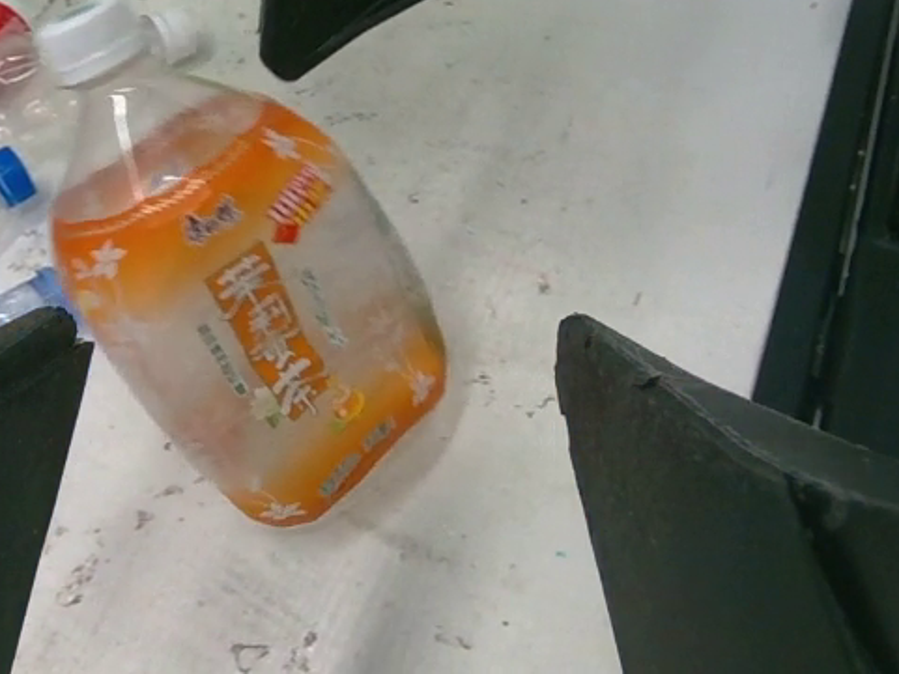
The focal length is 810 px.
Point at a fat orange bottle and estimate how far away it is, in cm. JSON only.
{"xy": [243, 286], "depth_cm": 24.5}
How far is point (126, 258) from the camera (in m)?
0.23
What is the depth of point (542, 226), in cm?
40.2
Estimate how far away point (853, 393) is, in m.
0.34
